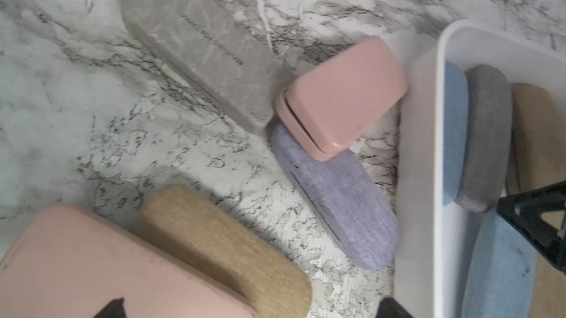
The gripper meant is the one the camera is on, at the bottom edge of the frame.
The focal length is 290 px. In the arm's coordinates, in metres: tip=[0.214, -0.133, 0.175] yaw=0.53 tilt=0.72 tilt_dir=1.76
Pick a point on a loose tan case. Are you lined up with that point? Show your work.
Loose tan case: at (226, 259)
Going straight down, the gripper lands at: (197, 257)
Offset right in the picture ≈ 0.022 m
Offset up in the picture ≈ -0.002 m
Picture right, in the arm's axes = (cos(yaw), sin(yaw)) = (cos(0.53), sin(0.53)) = (0.863, 0.506)
Picture up, in the arm's axes = (-sin(yaw), cos(yaw)) = (-0.506, 0.863)
Move = offset right × picture right + offset up × picture up = 0.022 × (0.863, 0.506) + (-0.002) × (-0.506, 0.863) = (0.020, 0.009) m
Target = tip + move = (0.214, -0.133) + (0.020, 0.009) = (0.234, -0.124) m
Distance to move = √(0.020² + 0.009²) = 0.022 m
Lined up (within 0.02 m)? 0.022 ≥ 0.02, so no
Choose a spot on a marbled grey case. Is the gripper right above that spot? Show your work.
Marbled grey case: at (204, 46)
Going straight down, the gripper lands at: (197, 257)
Offset right in the picture ≈ 0.001 m
Offset up in the picture ≈ 0.164 m
Picture right, in the arm's axes = (cos(yaw), sin(yaw)) = (cos(0.53), sin(0.53)) = (0.863, 0.506)
Picture up, in the arm's axes = (-sin(yaw), cos(yaw)) = (-0.506, 0.863)
Move = offset right × picture right + offset up × picture up = 0.001 × (0.863, 0.506) + 0.164 × (-0.506, 0.863) = (-0.082, 0.142) m
Target = tip + move = (0.214, -0.133) + (-0.082, 0.142) = (0.132, 0.009) m
Distance to move = √((-0.082)² + 0.142²) = 0.164 m
Lined up (within 0.02 m)? 0.164 ≥ 0.02, so no
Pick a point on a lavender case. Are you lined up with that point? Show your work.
Lavender case: at (337, 201)
Going straight down, the gripper lands at: (197, 257)
Offset right in the picture ≈ 0.119 m
Offset up in the picture ≈ 0.039 m
Picture right, in the arm's axes = (cos(yaw), sin(yaw)) = (cos(0.53), sin(0.53)) = (0.863, 0.506)
Picture up, in the arm's axes = (-sin(yaw), cos(yaw)) = (-0.506, 0.863)
Move = offset right × picture right + offset up × picture up = 0.119 × (0.863, 0.506) + 0.039 × (-0.506, 0.863) = (0.083, 0.094) m
Target = tip + move = (0.214, -0.133) + (0.083, 0.094) = (0.297, -0.039) m
Distance to move = √(0.083² + 0.094²) = 0.125 m
Lined up (within 0.02 m)? 0.125 ≥ 0.02, so no
